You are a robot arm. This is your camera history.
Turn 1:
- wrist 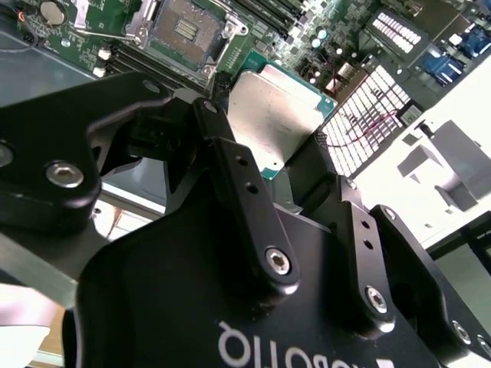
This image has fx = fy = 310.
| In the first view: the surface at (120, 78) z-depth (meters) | 0.102 |
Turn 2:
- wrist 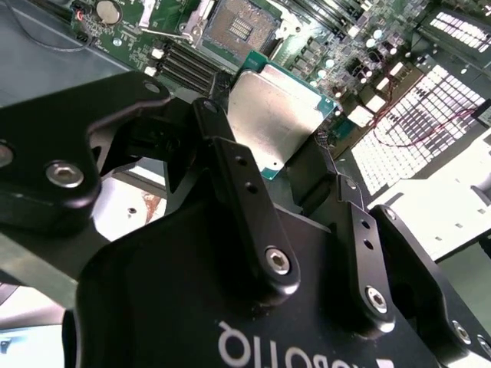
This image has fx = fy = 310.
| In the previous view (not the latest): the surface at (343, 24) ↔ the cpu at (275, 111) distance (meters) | 0.200 |
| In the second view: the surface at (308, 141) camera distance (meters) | 0.157 |
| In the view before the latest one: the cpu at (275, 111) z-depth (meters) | 0.147 |
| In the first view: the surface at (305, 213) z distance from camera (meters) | 0.139 |
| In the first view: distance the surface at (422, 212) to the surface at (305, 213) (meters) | 0.430 |
